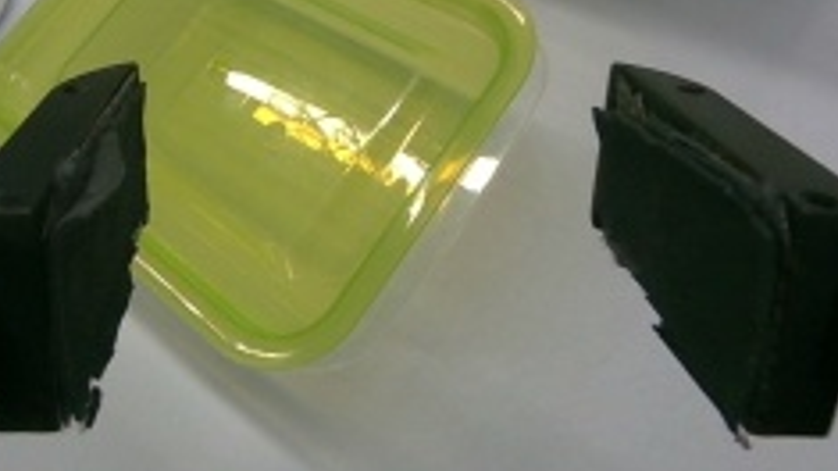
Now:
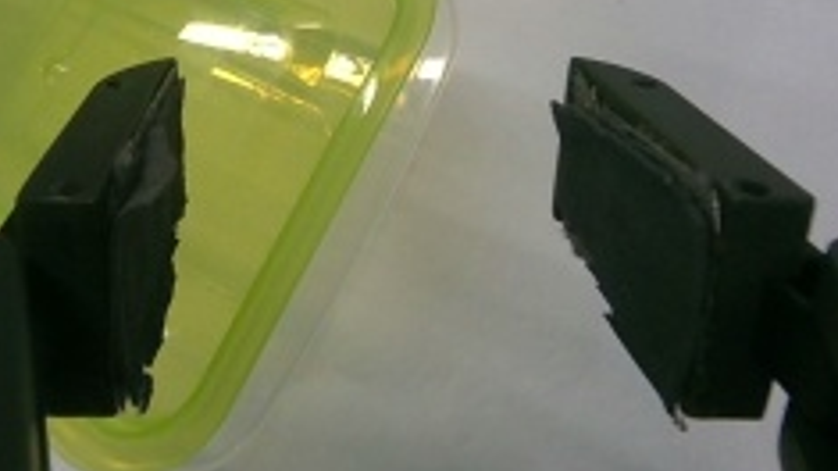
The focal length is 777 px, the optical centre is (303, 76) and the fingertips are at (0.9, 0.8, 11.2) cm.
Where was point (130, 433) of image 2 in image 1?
[266, 334]
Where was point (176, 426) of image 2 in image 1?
[306, 337]
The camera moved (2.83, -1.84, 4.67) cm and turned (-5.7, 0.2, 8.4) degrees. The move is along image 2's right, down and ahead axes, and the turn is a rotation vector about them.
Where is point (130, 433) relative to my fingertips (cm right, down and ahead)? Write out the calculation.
Same point in image 1: (266, 334)
Lens distortion: small
With the camera's turn undone = (266, 334) rotated by (5.7, -0.2, -8.4) degrees = (296, 254)
Disparity in y = 254 - 433 = -179 px
Pixels from centre = 254 - 76 = 178 px
Depth = (focal length · move down - pixels from centre · move ahead) / disparity = (777 · (-1.84) - 178 · 4.67) / (-179) = (-1429.68 - 831.26) / (-179) = -2260.94 / (-179) = 12.6 cm
Right of the camera = (x - centre x) · depth / focal length = (130 - 303) · 12.6 / 777 = -2.8 cm
Down from the camera = (y - centre y) · depth / focal length = (433 - 76) · 12.6 / 777 = 5.8 cm
From the fingertips = (right, down, depth) - fingertips = (-2.8, 5.8, 12.6) - (0.9, 0.8, 11.2) = (-3.7, 5.0, 1.4) cm
Between the fingers? no
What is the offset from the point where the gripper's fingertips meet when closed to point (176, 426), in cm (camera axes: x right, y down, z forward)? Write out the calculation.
Same point in image 1: (306, 337)
Lens distortion: small
With the camera's turn undone = (306, 337) rotated by (5.7, -0.2, -8.4) degrees = (335, 251)
Disparity in y = 251 - 426 = -175 px
Pixels from centre = 251 - 76 = 175 px
Depth = (focal length · move down - pixels from centre · move ahead) / disparity = (777 · (-1.84) - 175 · 4.67) / (-175) = (-1429.68 - 817.25) / (-175) = -2246.93 / (-175) = 12.8 cm
Right of the camera = (x - centre x) · depth / focal length = (176 - 303) · 12.8 / 777 = -2.1 cm
Down from the camera = (y - centre y) · depth / focal length = (426 - 76) · 12.8 / 777 = 5.8 cm
From the fingertips = (right, down, depth) - fingertips = (-2.1, 5.8, 12.8) - (0.9, 0.8, 11.2) = (-3.0, 5.0, 1.6) cm
Between the fingers? no
